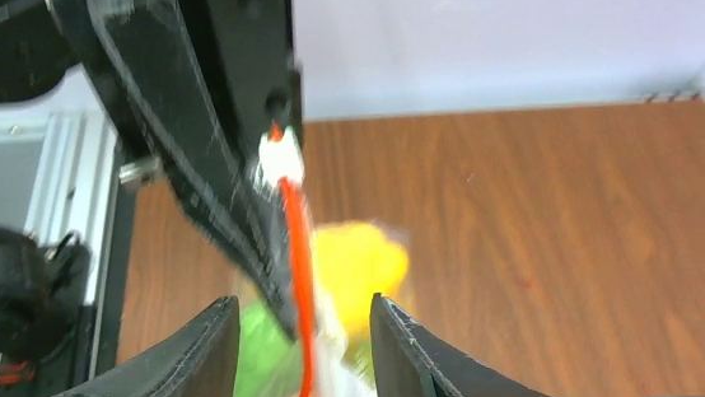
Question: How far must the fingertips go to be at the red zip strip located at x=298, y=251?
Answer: 0.022 meters

